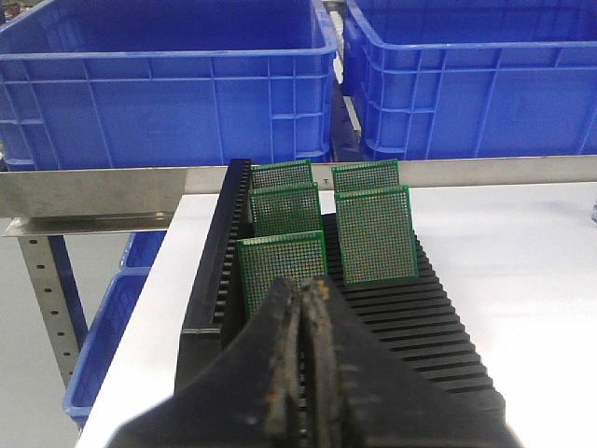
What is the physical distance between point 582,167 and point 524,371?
15.34 inches

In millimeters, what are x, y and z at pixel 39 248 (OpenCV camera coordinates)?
(-417, 73, 740)

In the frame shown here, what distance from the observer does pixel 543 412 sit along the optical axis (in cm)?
29.6

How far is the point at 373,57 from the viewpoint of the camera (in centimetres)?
54.1

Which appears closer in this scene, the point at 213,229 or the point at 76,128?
the point at 213,229

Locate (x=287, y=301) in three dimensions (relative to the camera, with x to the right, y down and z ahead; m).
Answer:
(-0.003, 0.023, 0.105)

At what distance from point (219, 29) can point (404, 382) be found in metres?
0.795

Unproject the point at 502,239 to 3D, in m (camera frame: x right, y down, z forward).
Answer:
(0.214, 0.038, 0.485)

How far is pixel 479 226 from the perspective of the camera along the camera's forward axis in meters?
0.510

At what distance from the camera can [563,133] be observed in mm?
590

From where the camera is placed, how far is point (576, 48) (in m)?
0.525

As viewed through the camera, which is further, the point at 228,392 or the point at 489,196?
the point at 489,196

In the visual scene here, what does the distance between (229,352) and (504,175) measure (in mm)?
602

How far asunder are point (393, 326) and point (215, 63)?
0.345m

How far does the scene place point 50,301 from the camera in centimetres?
80.3

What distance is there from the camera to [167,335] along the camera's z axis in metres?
0.364

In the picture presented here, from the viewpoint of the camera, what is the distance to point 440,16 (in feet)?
2.600

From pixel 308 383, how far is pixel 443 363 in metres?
0.218

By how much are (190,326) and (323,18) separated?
0.505 meters

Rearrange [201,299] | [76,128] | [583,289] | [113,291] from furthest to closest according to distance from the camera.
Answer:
[113,291], [76,128], [583,289], [201,299]

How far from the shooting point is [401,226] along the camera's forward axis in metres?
0.362

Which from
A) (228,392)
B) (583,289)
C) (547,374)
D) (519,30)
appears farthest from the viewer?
(519,30)

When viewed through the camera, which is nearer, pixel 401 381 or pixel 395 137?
pixel 401 381
